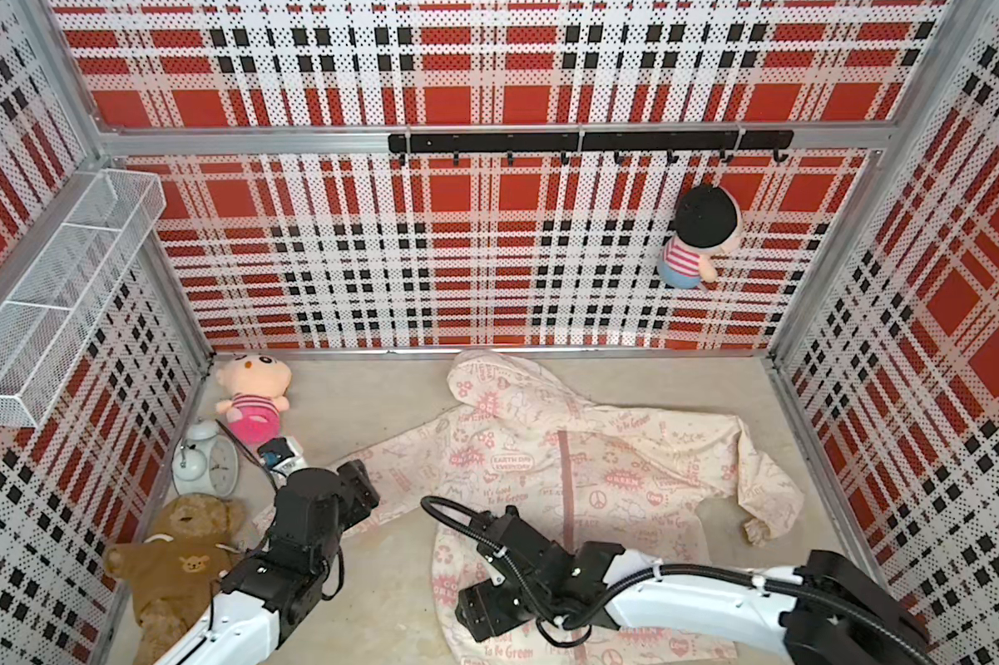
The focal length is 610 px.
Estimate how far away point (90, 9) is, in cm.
79.4
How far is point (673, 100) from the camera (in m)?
0.895
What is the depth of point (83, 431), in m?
0.904
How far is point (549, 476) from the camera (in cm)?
102.2
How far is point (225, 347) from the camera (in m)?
1.271
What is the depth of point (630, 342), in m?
1.272
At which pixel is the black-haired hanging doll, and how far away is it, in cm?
(709, 214), 93.9 cm
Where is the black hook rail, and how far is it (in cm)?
(728, 142), 89.9 cm
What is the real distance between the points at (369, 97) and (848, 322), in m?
0.887
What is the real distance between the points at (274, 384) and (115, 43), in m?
0.544
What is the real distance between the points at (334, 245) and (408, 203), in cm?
16.4
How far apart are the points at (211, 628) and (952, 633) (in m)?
0.960
